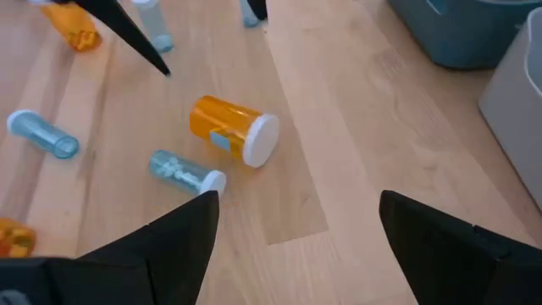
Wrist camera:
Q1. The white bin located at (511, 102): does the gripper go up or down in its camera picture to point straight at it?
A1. Up

